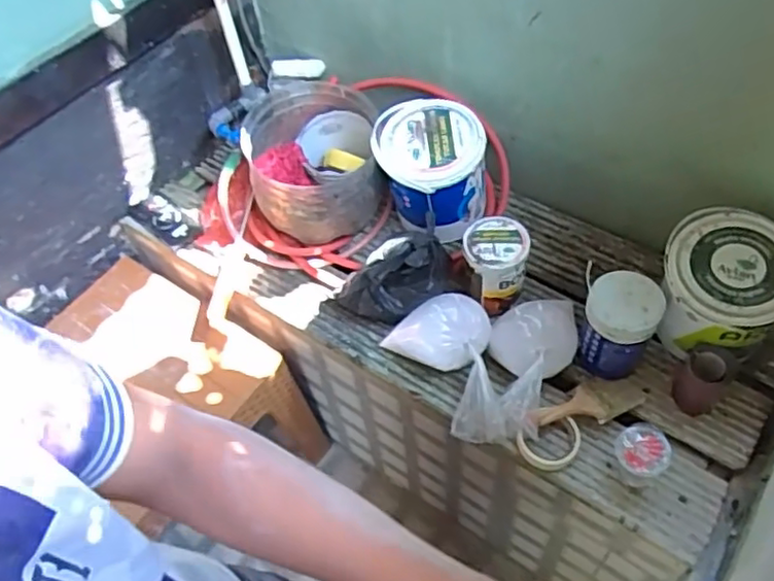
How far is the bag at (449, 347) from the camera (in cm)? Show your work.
Opposite edges: (407, 315), (506, 437)
Physical span ≈ 25.5 cm
Apparent span = sqrt((506 - 407)^2 + (437 - 315)^2) = 157 px
Focal length ≈ 660 px
Depth = focal length * physical span / apparent span = 660 * 25.5 / 157 = 107.2 cm
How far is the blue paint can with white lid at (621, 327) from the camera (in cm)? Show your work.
Opposite edges: (620, 270), (620, 379)
Physical span ≈ 17.4 cm
Apparent span = 379 - 270 = 109 px
Depth = focal length * physical span / apparent span = 660 * 17.4 / 109 = 105.4 cm
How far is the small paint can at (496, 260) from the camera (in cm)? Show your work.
Opposite edges: (496, 216), (496, 316)
Physical span ≈ 17.3 cm
Apparent span = 316 - 216 = 100 px
Depth = focal length * physical span / apparent span = 660 * 17.3 / 100 = 114.2 cm
